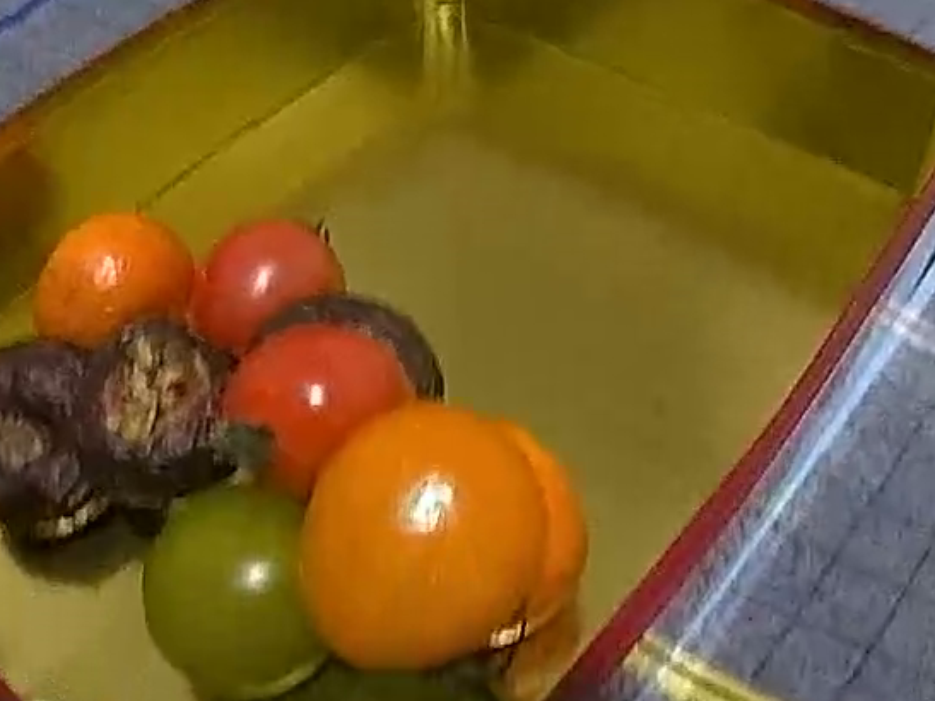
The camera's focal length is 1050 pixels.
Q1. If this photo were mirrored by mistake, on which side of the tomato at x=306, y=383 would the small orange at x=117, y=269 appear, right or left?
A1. Right.

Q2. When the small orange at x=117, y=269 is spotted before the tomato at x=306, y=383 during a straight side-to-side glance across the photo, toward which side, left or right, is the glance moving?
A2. Right.

